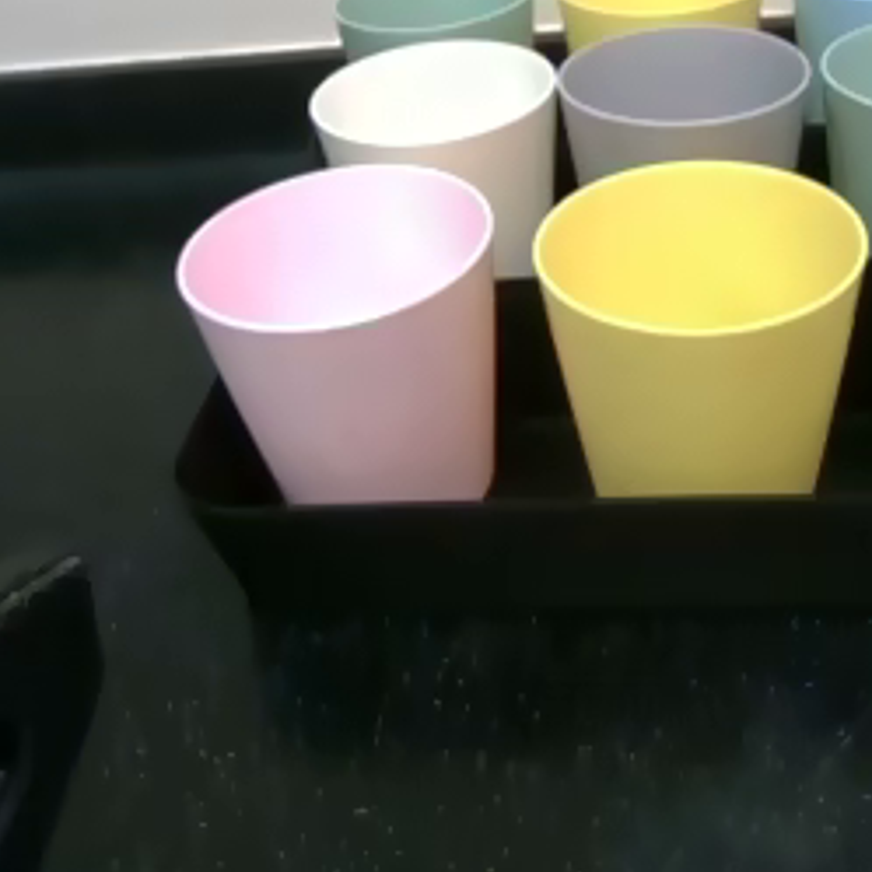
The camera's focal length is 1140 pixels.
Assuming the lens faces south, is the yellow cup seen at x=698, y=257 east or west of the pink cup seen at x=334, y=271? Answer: West
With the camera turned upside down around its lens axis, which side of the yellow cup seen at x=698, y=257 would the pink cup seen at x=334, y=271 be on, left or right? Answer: Right
